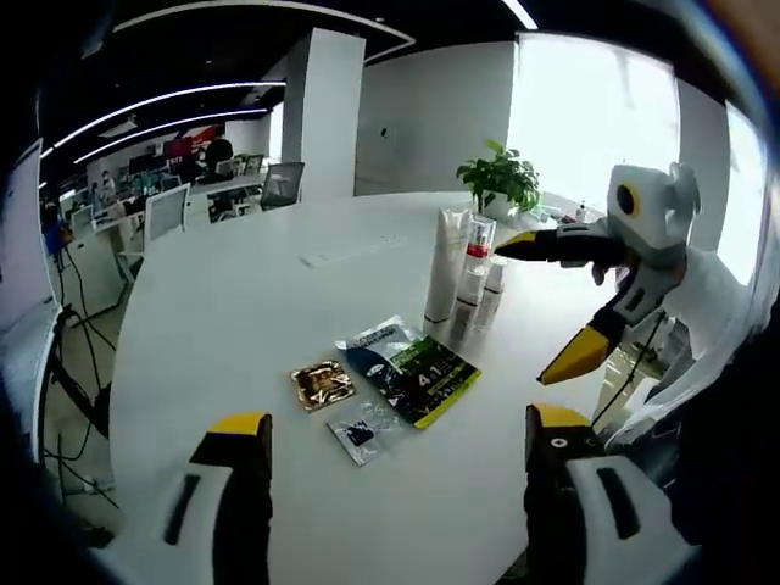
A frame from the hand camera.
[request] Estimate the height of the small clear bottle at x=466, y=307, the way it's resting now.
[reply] 0.110 meters
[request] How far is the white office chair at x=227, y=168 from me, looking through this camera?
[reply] 2.527 meters
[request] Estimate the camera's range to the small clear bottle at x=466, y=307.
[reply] 0.300 meters
